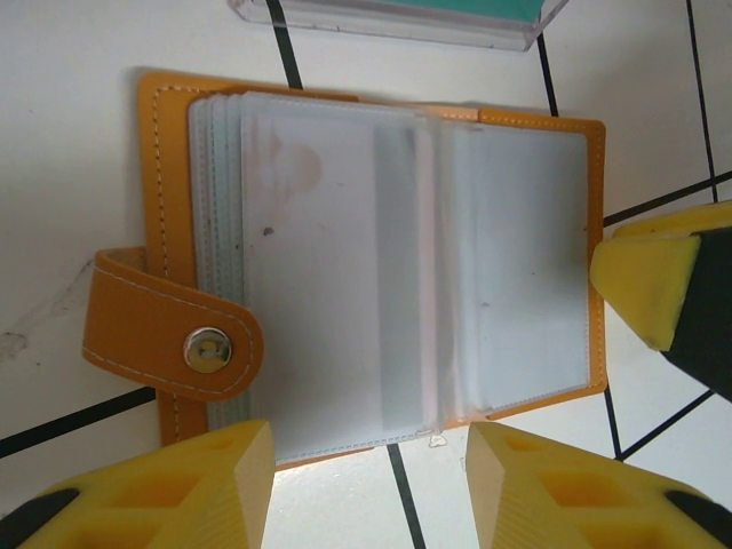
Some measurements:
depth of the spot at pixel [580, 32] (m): 0.175
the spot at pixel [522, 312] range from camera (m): 0.155
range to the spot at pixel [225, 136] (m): 0.111
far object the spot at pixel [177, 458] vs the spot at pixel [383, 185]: spot at pixel [383, 185]
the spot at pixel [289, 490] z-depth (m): 0.128
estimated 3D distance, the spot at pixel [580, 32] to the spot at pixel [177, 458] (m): 0.198
